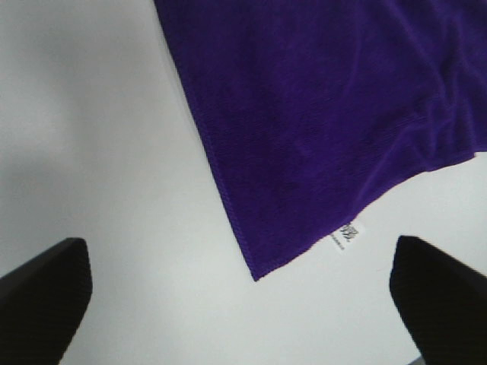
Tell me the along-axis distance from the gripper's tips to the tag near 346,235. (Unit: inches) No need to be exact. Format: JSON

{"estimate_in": 5}

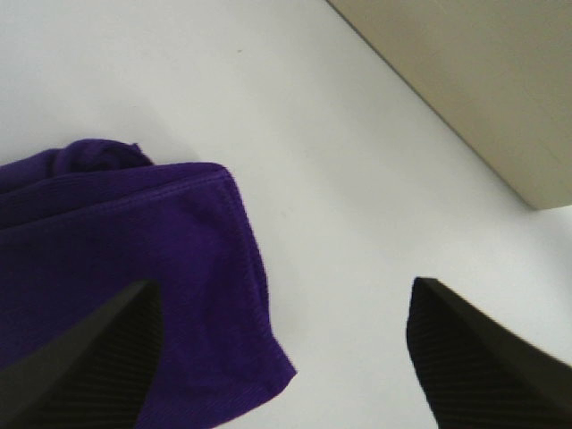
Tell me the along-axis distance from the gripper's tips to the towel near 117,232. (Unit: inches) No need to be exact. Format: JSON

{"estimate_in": 4}

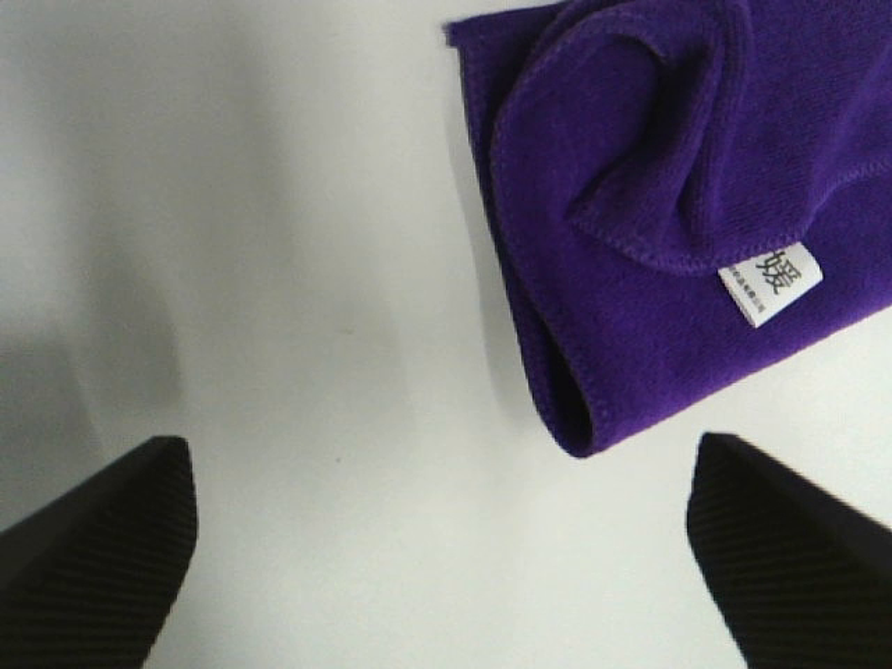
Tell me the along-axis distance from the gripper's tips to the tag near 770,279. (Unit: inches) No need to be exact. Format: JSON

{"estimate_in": 4}

